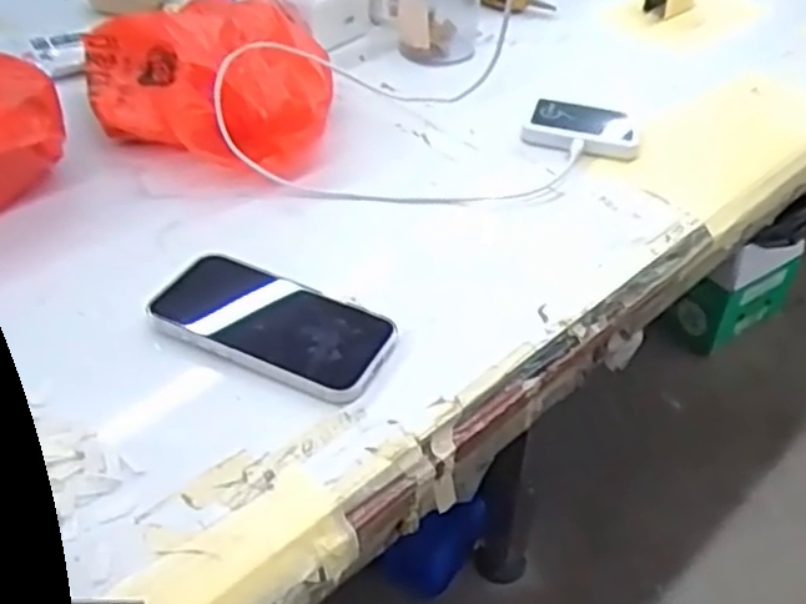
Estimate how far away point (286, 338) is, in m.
0.532
